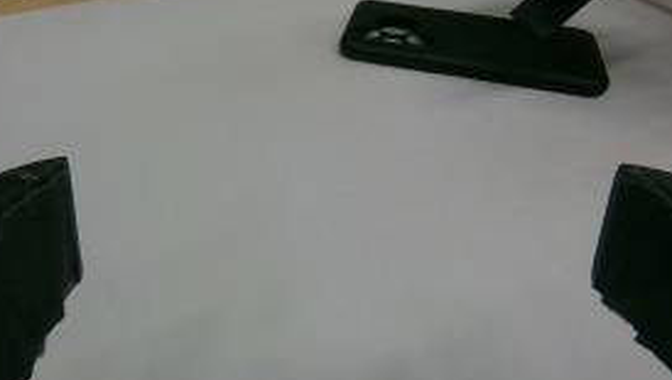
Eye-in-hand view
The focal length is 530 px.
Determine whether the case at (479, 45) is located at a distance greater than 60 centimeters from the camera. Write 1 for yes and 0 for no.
0
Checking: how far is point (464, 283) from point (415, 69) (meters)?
around 0.16 meters
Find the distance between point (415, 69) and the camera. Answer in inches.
around 13 inches
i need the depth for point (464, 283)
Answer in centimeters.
around 22 centimeters
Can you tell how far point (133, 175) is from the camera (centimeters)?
around 25 centimeters
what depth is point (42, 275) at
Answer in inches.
around 3 inches
